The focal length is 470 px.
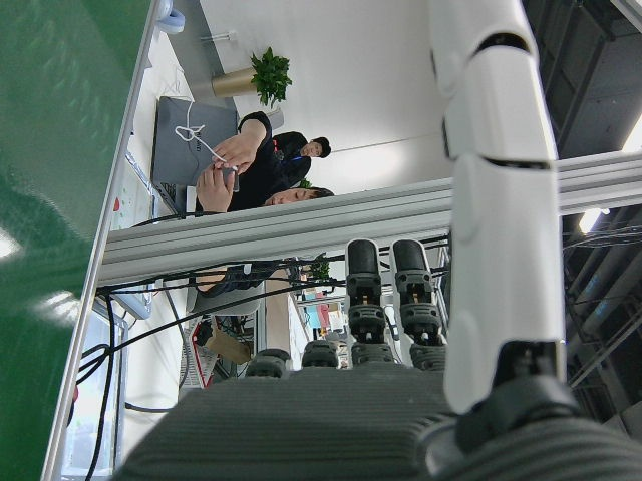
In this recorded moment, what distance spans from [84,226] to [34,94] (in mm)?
103

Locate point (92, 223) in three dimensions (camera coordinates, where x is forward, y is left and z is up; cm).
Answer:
(38.4, 18.9, 1.6)

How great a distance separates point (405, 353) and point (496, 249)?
15.1 cm

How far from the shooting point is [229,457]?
71mm

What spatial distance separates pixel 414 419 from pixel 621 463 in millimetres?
30

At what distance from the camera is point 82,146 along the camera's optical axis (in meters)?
0.382

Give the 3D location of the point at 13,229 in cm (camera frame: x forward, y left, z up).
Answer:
(28.0, 18.7, 0.8)

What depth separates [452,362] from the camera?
0.080m

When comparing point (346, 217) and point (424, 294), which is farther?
point (346, 217)

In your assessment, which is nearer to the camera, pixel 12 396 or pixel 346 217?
pixel 12 396

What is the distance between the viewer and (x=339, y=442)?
0.074 m

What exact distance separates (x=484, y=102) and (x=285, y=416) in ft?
0.210

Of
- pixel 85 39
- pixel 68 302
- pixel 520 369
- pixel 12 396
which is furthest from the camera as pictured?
pixel 85 39

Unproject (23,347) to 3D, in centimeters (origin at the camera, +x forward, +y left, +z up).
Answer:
(27.7, 17.8, -6.2)

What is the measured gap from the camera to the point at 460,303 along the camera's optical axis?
0.079m

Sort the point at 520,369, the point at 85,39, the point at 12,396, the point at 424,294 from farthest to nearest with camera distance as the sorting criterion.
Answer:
the point at 85,39
the point at 12,396
the point at 424,294
the point at 520,369

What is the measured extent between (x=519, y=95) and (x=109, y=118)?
1.453ft

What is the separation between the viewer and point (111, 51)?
465 millimetres

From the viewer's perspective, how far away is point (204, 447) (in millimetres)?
74

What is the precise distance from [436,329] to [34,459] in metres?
0.247

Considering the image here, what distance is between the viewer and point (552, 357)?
0.072 meters

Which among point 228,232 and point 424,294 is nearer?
point 424,294

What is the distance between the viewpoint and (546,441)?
62 millimetres
